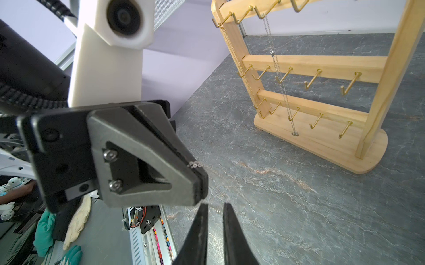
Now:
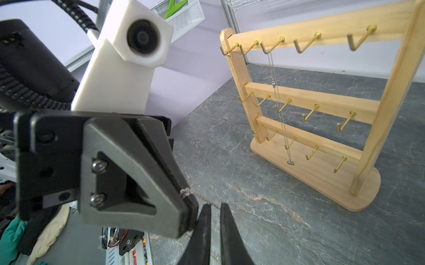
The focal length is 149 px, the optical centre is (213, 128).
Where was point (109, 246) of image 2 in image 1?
[131, 227]
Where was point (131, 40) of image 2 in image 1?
[113, 22]
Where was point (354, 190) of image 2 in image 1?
[360, 154]
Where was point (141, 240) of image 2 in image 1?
[159, 219]
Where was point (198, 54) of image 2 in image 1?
[192, 32]
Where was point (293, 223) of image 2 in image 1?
[299, 190]
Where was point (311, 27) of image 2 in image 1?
out of view
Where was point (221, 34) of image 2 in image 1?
[212, 4]
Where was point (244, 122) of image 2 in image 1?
[246, 99]
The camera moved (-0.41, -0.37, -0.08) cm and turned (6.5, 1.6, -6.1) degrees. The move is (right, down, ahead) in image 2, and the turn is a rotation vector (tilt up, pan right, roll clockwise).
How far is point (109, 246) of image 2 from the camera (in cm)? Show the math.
Same point in image 1: (131, 227)
Lens distortion: small, but non-square pixels can throw off triangulation
Depth by eye ≈ 40.5 cm
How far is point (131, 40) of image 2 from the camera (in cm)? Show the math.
Same point in image 1: (113, 22)
Lens distortion: small, but non-square pixels can throw off triangulation
Depth by eye ≈ 8.5 cm
